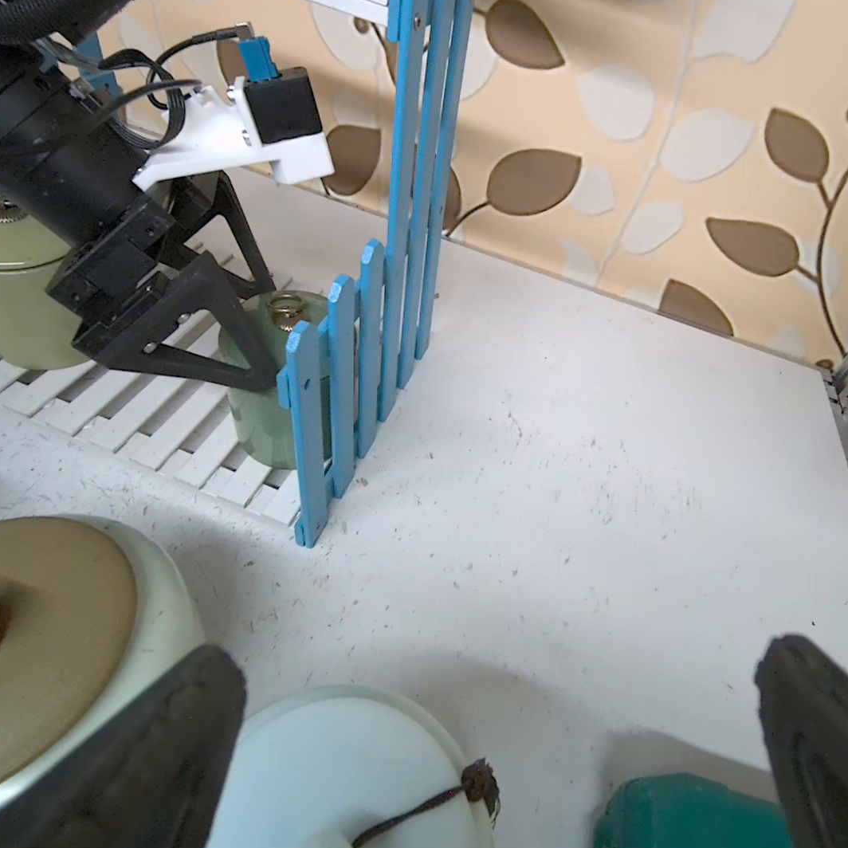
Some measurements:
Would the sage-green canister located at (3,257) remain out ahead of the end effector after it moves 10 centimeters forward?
Yes.
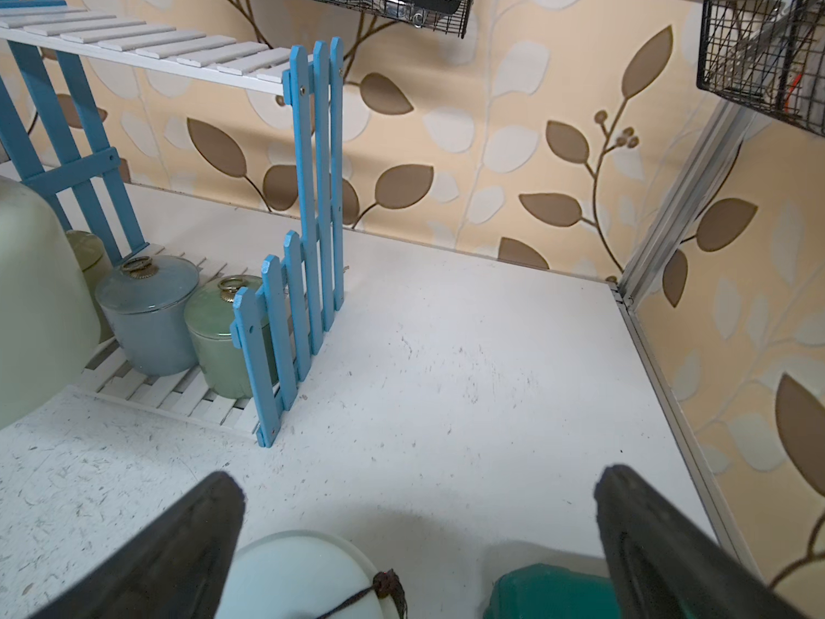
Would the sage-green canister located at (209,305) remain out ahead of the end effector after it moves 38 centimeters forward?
No.
